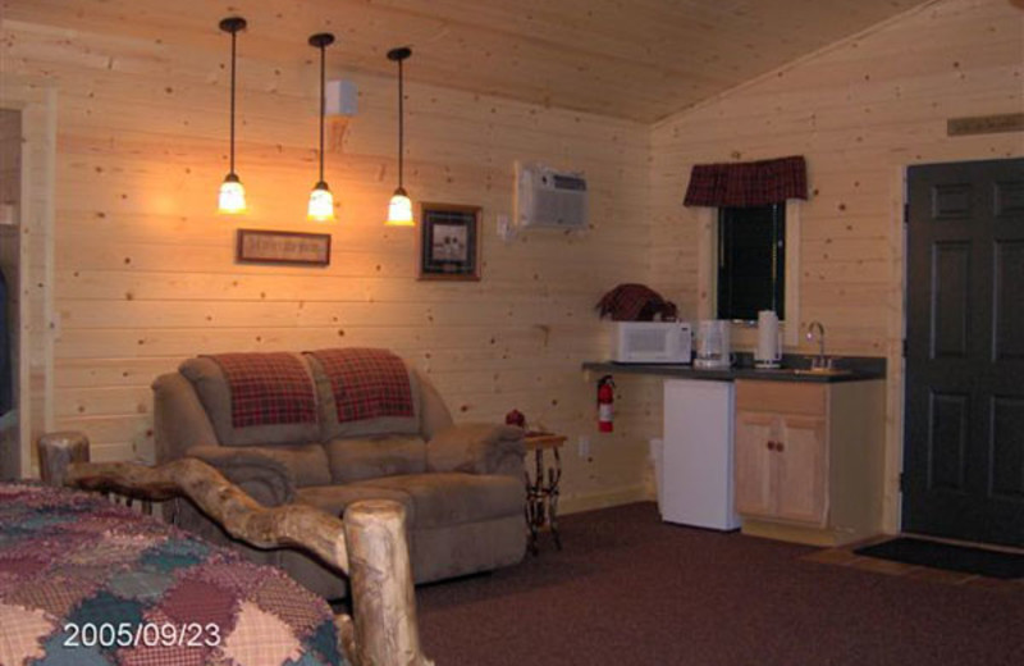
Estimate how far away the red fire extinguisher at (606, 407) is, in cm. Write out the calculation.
Edge pixels: (605, 374), (605, 432)
Real size ~ 34.4 cm
Size in the image = 432 - 374 = 58 px
Focal length ~ 1190 px
Depth = focal length * real size / size in the image = 1190 * 34.4 / 58 = 705.8 cm
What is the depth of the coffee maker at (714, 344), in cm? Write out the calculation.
Edge pixels: (713, 319), (713, 369)
Real size ~ 28.7 cm
Size in the image = 369 - 319 = 50 px
Depth = focal length * real size / size in the image = 1190 * 28.7 / 50 = 683.1 cm
